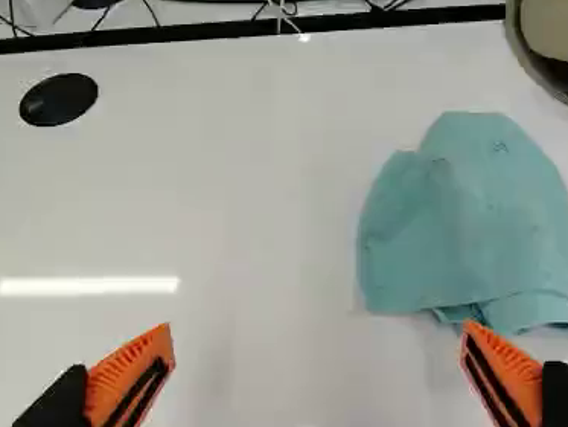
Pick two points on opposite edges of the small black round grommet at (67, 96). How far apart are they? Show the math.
Real span ≈ 8.7 cm
Opposite edges: (19, 113), (96, 87)
Span in the image = √((96 − 19)² + (113 − 87)²) = 81 px
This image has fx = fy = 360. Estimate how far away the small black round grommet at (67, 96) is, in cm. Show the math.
Distance = focal length × real span / span in the image = 360 × 8.7 / 81 = 38.7 cm
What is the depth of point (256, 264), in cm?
30.3
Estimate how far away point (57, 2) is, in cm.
46.3
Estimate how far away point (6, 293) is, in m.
0.296
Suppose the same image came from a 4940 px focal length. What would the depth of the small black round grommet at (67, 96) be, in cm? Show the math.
Distance = focal length × real span / span in the image = 4940 × 8.7 / 81 = 530.6 cm
